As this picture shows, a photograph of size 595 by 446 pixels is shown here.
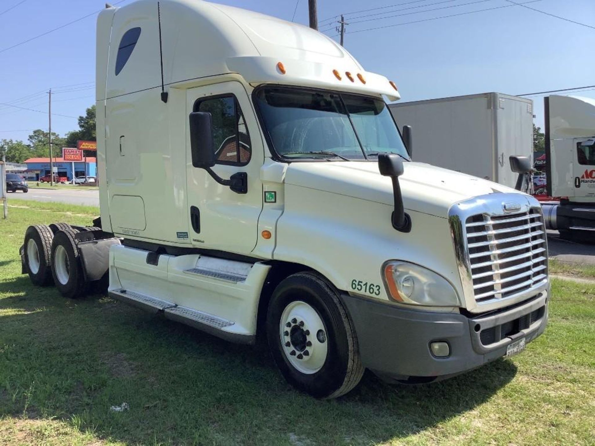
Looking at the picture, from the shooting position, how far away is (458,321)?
364 centimetres

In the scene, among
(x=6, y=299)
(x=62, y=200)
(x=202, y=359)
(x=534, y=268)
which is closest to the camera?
(x=534, y=268)

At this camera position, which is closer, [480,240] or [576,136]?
[480,240]

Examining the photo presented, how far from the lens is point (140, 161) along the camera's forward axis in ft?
20.0

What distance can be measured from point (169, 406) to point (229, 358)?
113 cm

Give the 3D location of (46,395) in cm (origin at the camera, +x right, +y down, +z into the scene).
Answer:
(-205, 141, 437)

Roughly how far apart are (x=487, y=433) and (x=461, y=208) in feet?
5.19

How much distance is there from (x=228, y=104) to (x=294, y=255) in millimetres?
1604

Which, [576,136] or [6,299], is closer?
[6,299]

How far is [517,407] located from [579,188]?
10.9m

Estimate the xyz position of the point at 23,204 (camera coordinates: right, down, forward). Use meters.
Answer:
(-14.52, -0.99, 28.44)

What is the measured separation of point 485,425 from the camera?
152 inches

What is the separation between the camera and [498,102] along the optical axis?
13000 millimetres

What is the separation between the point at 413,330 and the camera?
363 centimetres

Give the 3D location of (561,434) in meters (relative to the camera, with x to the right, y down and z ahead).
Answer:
(1.82, 1.46, 3.69)

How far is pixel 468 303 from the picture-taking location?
144 inches

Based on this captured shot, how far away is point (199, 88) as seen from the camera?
5.21 meters

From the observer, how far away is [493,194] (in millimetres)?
4047

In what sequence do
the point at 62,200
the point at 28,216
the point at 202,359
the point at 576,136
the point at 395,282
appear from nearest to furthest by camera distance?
the point at 395,282 → the point at 202,359 → the point at 576,136 → the point at 28,216 → the point at 62,200

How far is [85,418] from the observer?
13.0 ft

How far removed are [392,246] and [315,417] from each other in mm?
1400

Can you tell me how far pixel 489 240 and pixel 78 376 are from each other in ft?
12.0

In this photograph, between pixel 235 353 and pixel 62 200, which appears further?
pixel 62 200
